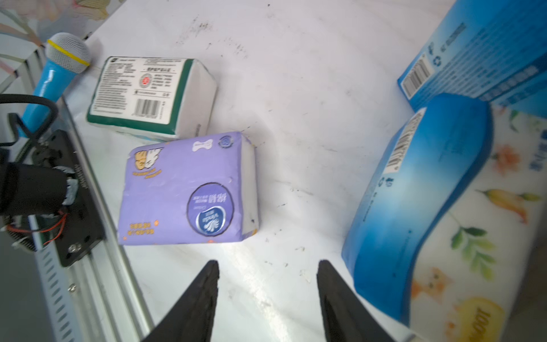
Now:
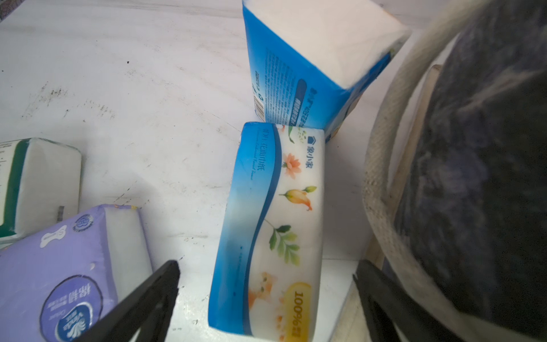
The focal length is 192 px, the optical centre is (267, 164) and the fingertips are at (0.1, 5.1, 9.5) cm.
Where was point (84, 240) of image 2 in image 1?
[225, 157]
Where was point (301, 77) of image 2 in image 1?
out of view
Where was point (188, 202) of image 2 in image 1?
[300, 156]
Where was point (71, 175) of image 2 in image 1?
[208, 101]
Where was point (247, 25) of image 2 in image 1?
out of view
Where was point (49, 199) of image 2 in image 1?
[194, 115]
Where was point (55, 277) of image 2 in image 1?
[201, 178]
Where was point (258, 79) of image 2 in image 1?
[456, 35]
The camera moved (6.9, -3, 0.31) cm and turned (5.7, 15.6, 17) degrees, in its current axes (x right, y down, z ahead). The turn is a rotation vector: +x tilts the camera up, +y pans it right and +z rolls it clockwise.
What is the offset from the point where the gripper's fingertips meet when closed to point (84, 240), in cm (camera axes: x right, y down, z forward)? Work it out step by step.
In image 1: (225, 157)
Lens distortion: small
Without the rotation = (225, 157) rotated by (-5.7, -15.6, -17) degrees = (168, 199)
Shift in x = 168 - 84 = 84 px
Pixels from centre = 168 - 267 = -99 px
Depth = (focal length · move right - pixels from centre · move ahead) / shift = (192 · 6.9 - (-99) · 0.31) / 84 = (1324.8 - (-30.69)) / 84 = 1355.49 / 84 = 16.1 cm
Right of the camera ≈ -15.4 cm
Down from the camera ≈ 6.1 cm
Offset = (right, down, depth) - fingertips = (-15.4, 6.1, 16.1) - (0.1, 5.1, 9.5) = (-15.5, 1.0, 6.6) cm
Would closing now pinch that exact spot? no
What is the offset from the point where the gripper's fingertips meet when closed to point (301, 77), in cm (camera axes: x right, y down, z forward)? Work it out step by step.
In image 1: out of view, so can't triangulate
Depth by eye ≈ 12.3 cm
Right of the camera ≈ 2.2 cm
Down from the camera ≈ -5.2 cm
Offset = (right, down, depth) - fingertips = (2.2, -5.2, 12.3) - (0.1, 5.1, 9.5) = (2.1, -10.3, 2.8) cm
Would closing now pinch that exact spot? no
